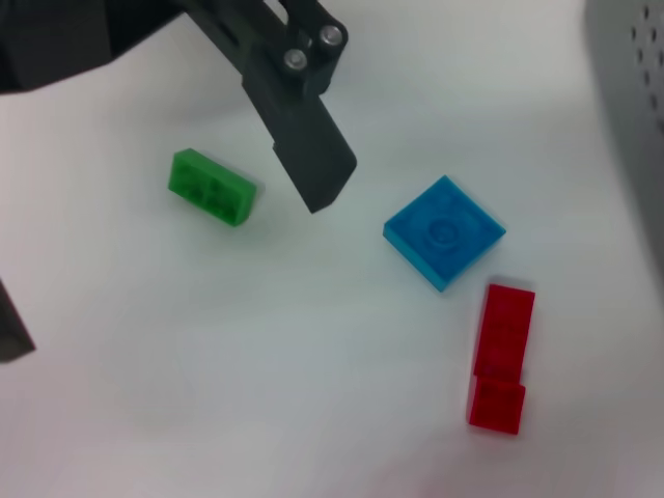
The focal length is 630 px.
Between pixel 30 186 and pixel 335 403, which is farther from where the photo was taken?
pixel 30 186

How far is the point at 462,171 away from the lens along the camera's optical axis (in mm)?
250

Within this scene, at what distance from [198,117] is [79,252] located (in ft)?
0.236

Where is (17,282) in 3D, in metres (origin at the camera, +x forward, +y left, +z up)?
(0.230, 0.116, -0.011)

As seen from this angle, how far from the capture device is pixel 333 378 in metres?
0.216

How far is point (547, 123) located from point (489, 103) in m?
0.025

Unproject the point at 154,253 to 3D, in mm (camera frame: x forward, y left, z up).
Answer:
(235, 69, 0)

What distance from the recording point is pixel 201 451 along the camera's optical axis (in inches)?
8.12

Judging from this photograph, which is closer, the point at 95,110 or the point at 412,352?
the point at 412,352

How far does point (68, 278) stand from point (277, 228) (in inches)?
3.05

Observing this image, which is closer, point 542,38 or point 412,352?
point 412,352

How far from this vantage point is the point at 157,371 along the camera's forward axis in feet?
0.711

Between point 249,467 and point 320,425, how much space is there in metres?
0.026

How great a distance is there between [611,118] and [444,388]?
0.126m

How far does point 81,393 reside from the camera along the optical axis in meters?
0.213

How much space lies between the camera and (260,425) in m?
0.210

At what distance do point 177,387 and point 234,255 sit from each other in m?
0.052

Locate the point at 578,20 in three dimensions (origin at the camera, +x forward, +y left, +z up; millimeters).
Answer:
(280, -106, 103)

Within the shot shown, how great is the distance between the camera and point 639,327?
0.225 meters

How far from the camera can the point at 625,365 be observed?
0.219 meters

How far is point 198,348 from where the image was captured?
0.220 m
